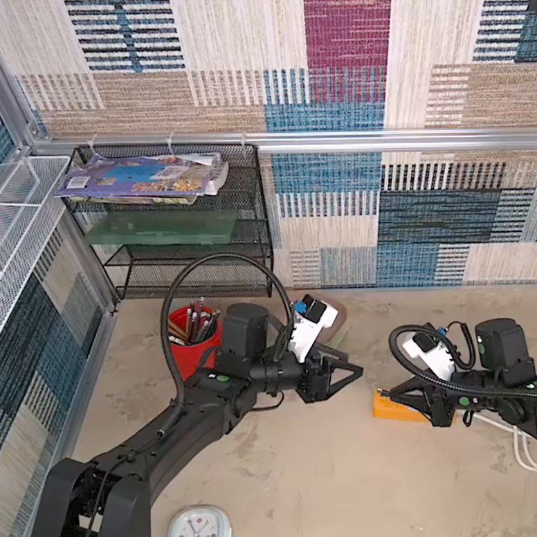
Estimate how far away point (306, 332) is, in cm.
75.3
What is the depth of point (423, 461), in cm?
96.0
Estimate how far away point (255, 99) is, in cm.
90.9
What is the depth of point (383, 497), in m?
0.93
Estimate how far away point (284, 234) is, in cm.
114.8
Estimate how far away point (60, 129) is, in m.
0.94
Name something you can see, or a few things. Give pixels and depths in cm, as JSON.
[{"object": "colourful magazine on shelf", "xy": [180, 178], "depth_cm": 83.0}, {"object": "black wire mesh shelf", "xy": [219, 242], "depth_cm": 95.1}, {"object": "green folder in shelf", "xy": [117, 227], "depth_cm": 100.8}]
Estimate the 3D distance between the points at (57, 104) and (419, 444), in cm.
87.8
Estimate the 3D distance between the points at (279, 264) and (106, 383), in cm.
45.2
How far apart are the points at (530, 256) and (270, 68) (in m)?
0.70
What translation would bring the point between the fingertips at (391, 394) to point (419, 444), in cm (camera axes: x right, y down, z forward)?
6.4, 10.6, 12.9
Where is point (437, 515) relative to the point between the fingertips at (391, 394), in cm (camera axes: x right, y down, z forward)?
8.3, 21.1, 4.5
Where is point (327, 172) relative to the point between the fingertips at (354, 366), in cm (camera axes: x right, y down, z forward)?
-4.8, -37.4, 21.0
